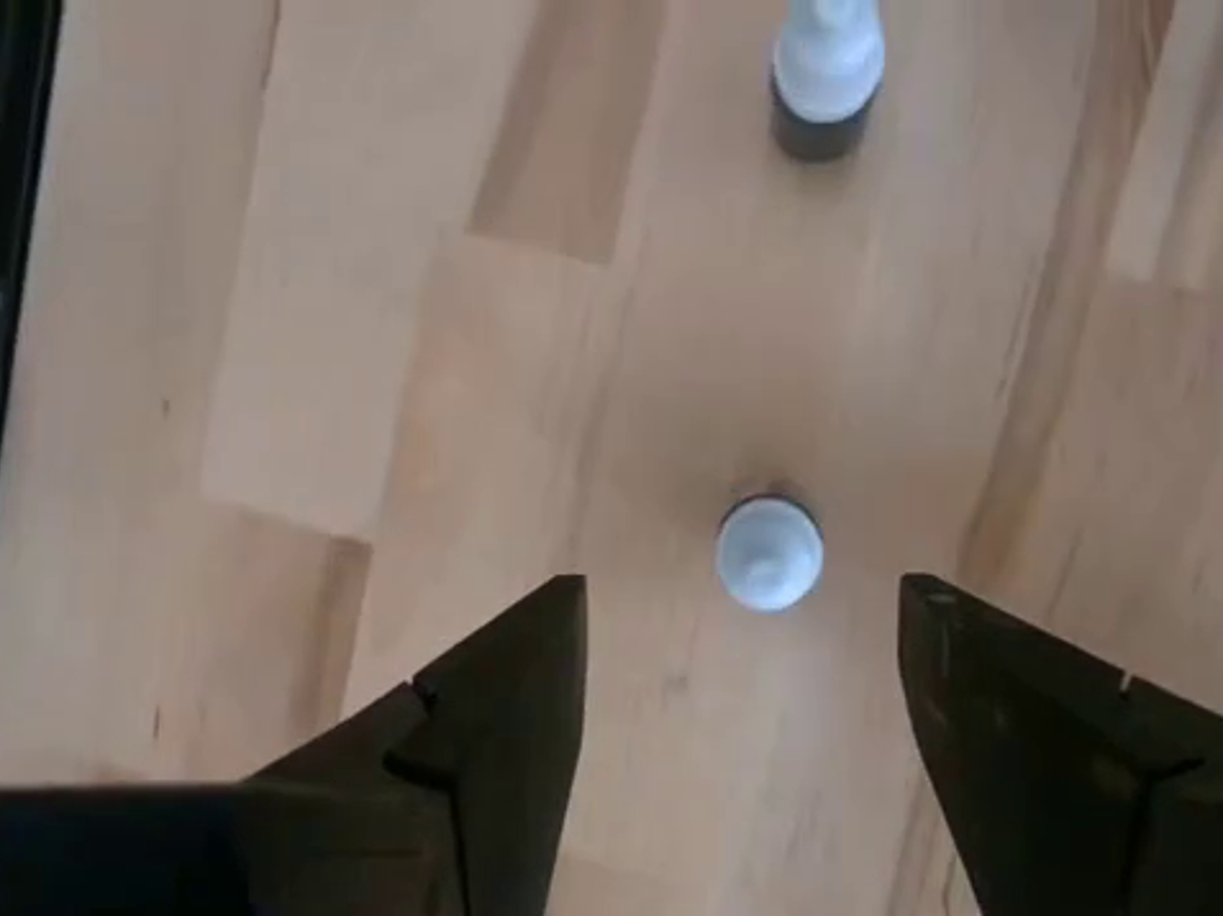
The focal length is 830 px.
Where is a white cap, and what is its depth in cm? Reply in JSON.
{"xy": [770, 542], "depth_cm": 13.4}
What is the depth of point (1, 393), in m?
0.190
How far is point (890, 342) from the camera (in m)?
0.165
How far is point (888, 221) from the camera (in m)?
0.163
